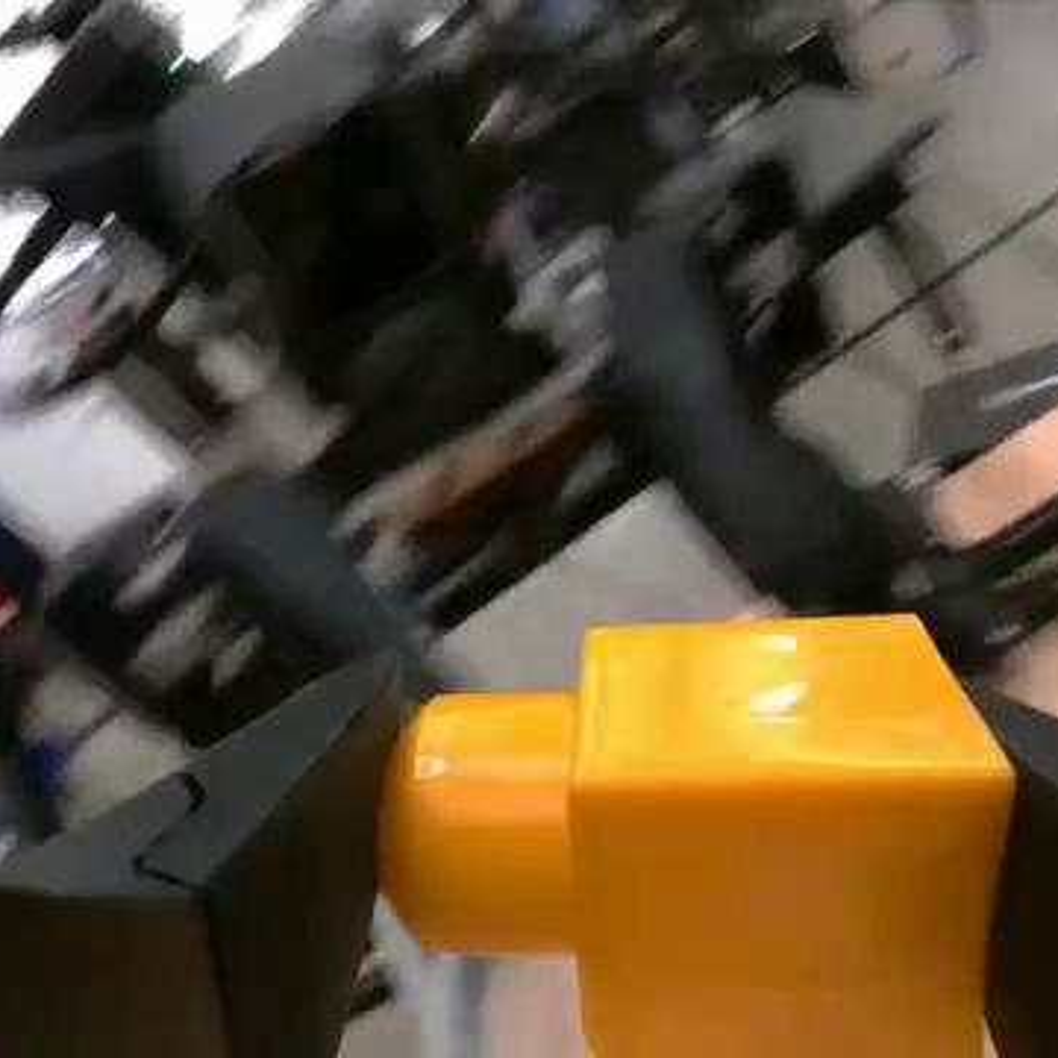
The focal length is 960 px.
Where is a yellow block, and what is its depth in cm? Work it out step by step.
Pixel: (715, 824)
Opposite edges: (386, 837), (1003, 837)
Apparent size = 1003 − 386 = 617 px
Actual size ≈ 5.6 cm
Depth = focal length × actual size / apparent size = 960 × 5.6 / 617 = 8.7 cm
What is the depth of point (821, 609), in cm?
54.3
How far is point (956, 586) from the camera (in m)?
0.565
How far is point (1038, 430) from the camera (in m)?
0.683
